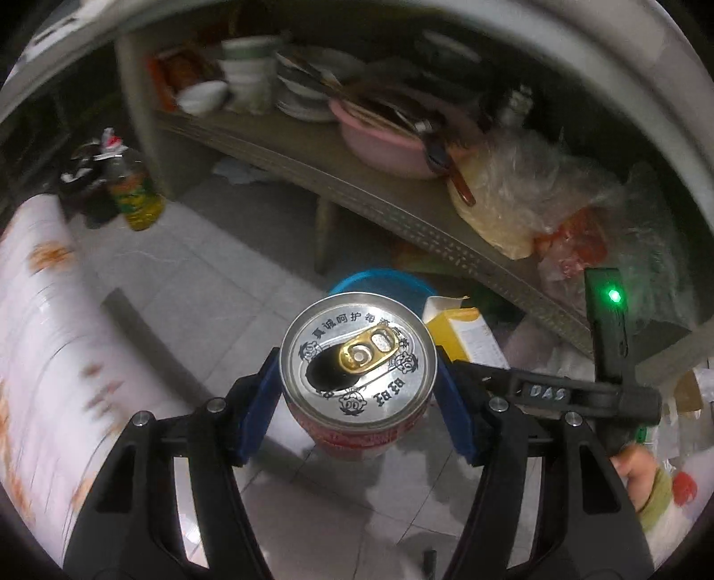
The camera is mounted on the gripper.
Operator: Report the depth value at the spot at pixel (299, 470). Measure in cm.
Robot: 49.8 cm
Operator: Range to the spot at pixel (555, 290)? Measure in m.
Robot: 0.329 m
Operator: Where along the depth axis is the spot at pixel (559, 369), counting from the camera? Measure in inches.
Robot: 17.9 in
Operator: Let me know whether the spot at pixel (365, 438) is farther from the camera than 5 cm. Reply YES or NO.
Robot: YES
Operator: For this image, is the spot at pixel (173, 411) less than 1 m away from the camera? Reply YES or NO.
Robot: YES
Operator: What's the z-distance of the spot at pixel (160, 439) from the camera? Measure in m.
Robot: 0.060 m
